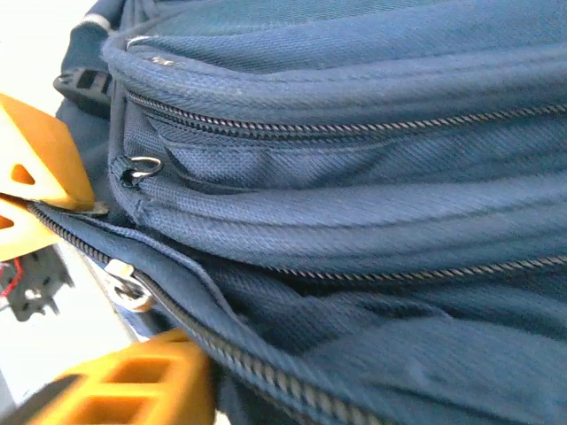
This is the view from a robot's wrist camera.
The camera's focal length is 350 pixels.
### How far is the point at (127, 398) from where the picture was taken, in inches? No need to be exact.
~2 in

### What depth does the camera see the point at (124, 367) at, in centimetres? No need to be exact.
~6 cm

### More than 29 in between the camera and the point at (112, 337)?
no

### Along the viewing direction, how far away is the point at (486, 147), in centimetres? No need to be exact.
~10 cm

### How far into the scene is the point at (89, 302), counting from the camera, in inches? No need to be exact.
~13 in

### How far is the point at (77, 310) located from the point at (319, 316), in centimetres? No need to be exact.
~34 cm

